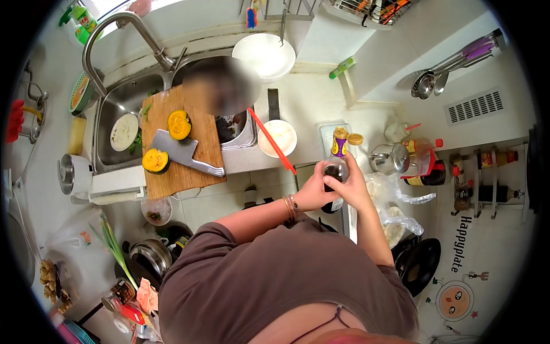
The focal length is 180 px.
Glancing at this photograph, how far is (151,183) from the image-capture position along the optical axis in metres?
0.486

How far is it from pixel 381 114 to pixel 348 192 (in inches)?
20.24

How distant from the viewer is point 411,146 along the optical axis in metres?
0.526

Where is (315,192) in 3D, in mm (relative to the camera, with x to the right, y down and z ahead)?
(95, 51, 370)

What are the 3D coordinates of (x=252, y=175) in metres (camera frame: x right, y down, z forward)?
(-0.146, 0.052, 1.367)

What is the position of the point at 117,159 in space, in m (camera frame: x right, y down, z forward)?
(-0.759, -0.043, 0.618)

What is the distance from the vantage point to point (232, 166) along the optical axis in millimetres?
550

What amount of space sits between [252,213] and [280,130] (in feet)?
0.942

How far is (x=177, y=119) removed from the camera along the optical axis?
480 millimetres

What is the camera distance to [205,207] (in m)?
1.278

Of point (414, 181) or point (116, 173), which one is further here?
point (414, 181)

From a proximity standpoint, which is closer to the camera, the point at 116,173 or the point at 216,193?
the point at 116,173

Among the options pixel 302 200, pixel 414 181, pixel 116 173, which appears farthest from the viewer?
pixel 414 181

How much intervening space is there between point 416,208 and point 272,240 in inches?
34.66

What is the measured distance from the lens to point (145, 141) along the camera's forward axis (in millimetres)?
506

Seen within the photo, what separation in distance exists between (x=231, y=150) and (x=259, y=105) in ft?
0.583

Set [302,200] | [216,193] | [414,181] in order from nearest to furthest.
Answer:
[302,200]
[414,181]
[216,193]

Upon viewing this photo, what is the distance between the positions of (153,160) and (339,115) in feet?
2.175

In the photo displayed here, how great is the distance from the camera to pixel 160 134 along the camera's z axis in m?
0.513

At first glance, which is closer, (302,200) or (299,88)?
(302,200)

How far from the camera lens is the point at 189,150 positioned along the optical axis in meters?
0.508

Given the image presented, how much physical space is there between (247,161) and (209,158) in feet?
0.396

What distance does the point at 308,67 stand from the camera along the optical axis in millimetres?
567
